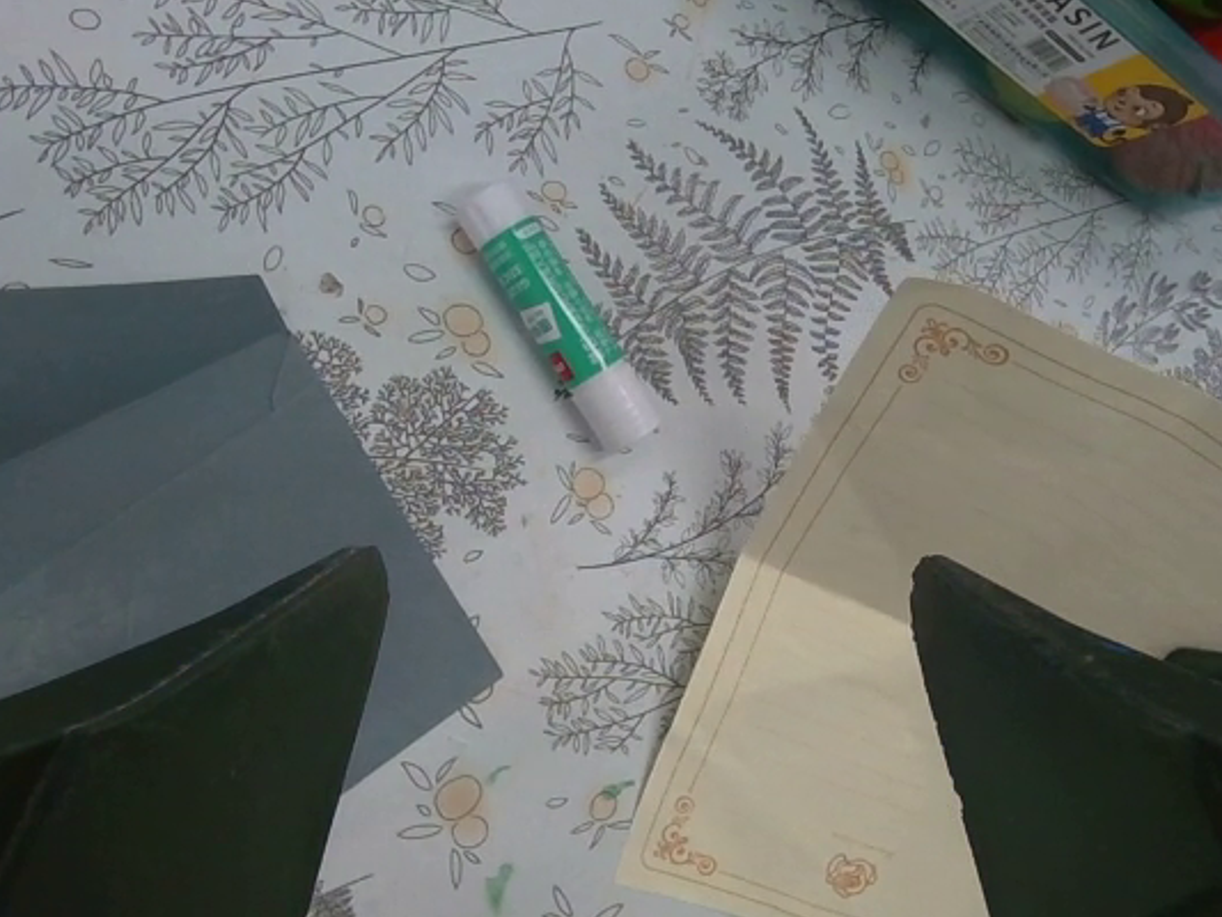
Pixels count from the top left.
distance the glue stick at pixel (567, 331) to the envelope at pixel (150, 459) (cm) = 11.1
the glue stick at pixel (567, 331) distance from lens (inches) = 10.0
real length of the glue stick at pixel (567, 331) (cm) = 8.2
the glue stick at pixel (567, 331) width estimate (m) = 0.019
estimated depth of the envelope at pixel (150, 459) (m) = 0.218
